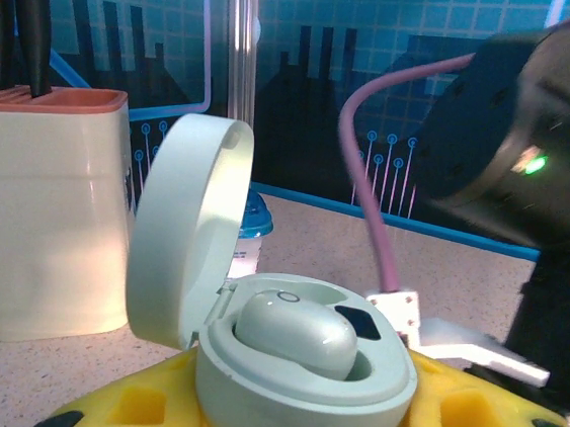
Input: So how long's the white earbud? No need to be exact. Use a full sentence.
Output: Taking its longest dimension, the white earbud measures about 0.02 m.
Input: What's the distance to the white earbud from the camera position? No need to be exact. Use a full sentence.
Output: The camera is separated from the white earbud by 0.06 m.
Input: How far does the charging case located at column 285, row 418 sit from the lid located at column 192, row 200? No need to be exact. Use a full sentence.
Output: The distance of the lid located at column 192, row 200 from the charging case located at column 285, row 418 is about 0.04 m.
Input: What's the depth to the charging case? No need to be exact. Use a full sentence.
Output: The distance from the camera to the charging case is 0.05 m.
